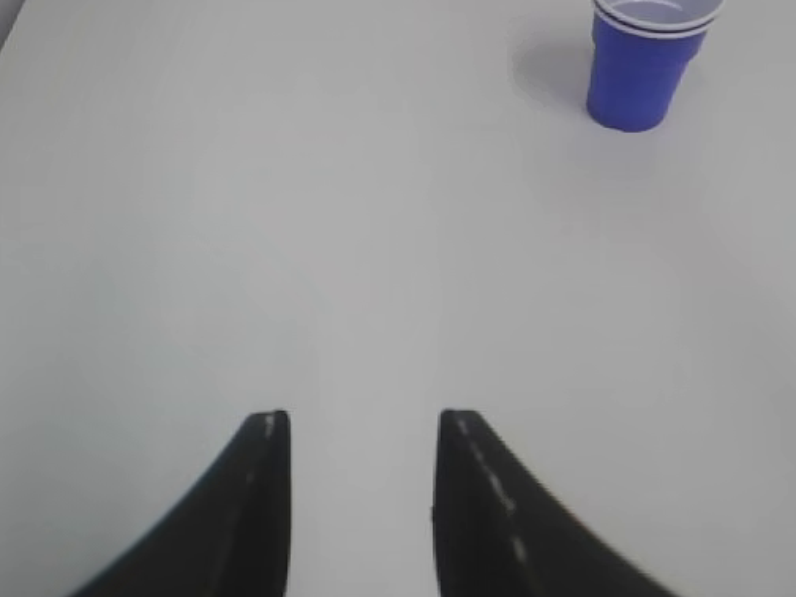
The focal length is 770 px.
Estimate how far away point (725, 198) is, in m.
0.459
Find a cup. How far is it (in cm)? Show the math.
Position in the image: (657, 5)
Edges: (595, 16), (687, 64)
Span in pixels = √((687 − 595)² + (64 − 16)²) = 104 px
Physical span ≈ 6.0 cm
Depth = focal length × physical span ÷ span in pixels = 770 × 6.0 ÷ 104 = 44.4 cm
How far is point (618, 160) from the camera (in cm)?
48.4
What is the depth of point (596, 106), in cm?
50.2
